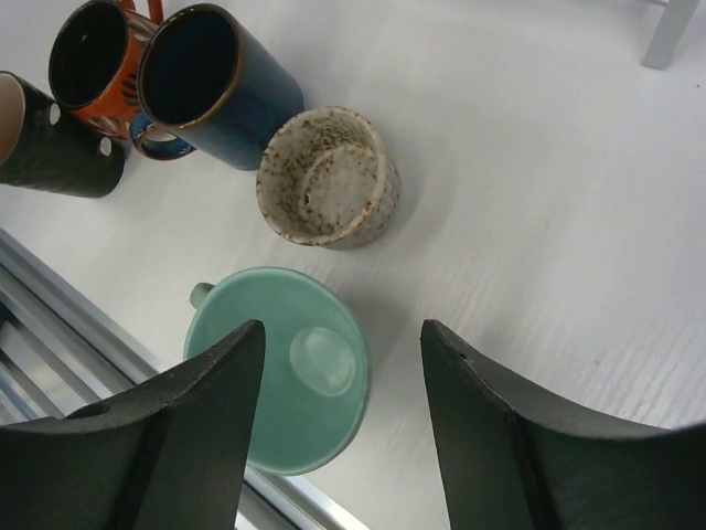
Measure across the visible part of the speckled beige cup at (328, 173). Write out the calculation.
Real size ≈ 7.2 cm
Edge pixels: (328, 106), (328, 247)
Size in the image = 247 - 106 = 141 px
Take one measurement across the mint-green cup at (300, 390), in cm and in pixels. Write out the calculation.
Real size ≈ 8.7 cm
Edge pixels: (231, 275), (339, 453)
Size in the image = sqrt((339 - 231)^2 + (453 - 275)^2) = 208 px
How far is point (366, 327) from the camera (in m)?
0.24
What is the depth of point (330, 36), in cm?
27.2
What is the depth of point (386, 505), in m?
0.22
